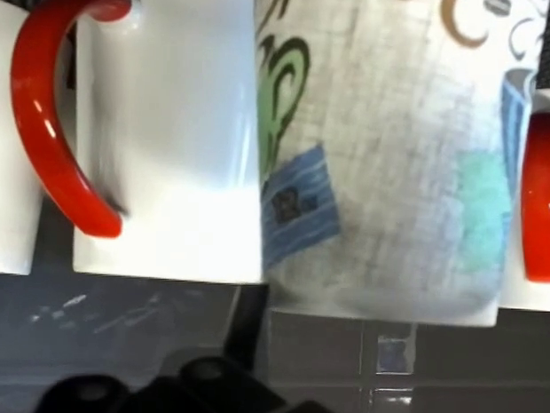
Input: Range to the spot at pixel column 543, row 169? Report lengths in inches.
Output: Estimated at 11.4 in.
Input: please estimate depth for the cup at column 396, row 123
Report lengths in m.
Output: Maybe 0.138 m.
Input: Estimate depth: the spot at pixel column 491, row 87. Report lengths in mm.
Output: The depth is 140 mm.
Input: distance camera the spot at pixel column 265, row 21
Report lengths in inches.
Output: Around 6.2 in.
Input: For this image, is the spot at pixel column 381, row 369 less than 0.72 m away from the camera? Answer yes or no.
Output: Yes
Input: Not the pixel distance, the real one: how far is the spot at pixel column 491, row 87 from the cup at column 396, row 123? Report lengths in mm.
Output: Roughly 23 mm.
